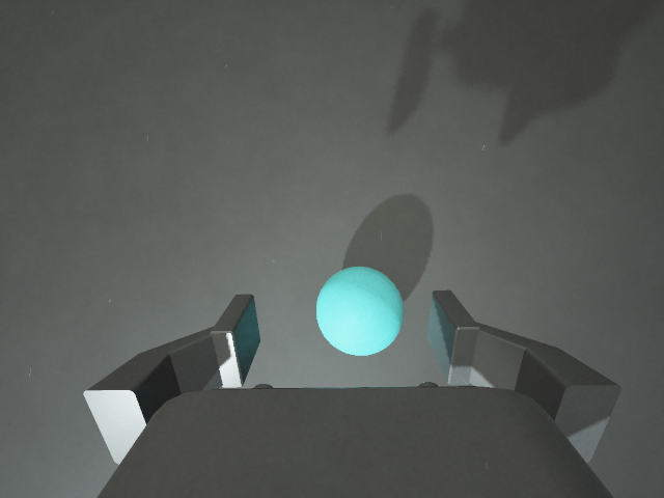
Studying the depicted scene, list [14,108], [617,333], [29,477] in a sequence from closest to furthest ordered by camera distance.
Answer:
[617,333] < [29,477] < [14,108]

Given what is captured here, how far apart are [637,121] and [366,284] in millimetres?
225

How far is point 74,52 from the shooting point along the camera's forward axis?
0.980ft

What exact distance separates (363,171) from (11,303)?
1.172ft

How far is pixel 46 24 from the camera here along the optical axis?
31.2 cm

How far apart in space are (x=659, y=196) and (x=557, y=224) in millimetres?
64

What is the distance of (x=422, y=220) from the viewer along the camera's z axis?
0.21m

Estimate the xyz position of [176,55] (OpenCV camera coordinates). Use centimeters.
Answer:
(-15.3, -19.1, 27.4)

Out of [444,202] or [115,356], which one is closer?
[444,202]

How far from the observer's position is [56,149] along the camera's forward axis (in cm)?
28.5

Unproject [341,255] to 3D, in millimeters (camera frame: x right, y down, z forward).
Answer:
(8, 5, 218)

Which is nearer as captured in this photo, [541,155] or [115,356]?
[541,155]

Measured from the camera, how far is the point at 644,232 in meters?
0.18

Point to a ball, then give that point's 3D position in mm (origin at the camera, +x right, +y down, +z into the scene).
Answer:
(359, 310), at (15, 34, 155)

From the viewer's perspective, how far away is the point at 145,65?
279 mm

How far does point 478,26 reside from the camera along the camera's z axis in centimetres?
22.4

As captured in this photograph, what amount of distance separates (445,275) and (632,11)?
239 mm

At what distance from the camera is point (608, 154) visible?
195 millimetres
